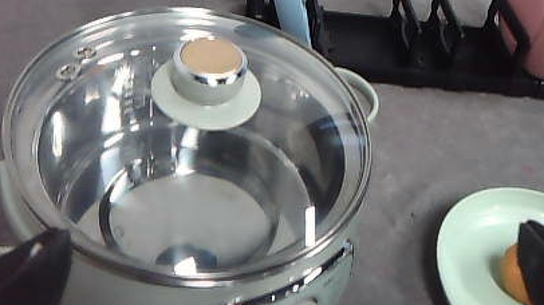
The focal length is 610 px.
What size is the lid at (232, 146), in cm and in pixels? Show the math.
Actual size ≈ 23.7 cm
Edge pixels: (4, 146), (369, 146)
Apparent size = 369 − 4 = 365 px
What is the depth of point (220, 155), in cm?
52.8
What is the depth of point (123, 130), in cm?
47.5
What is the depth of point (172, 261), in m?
0.456
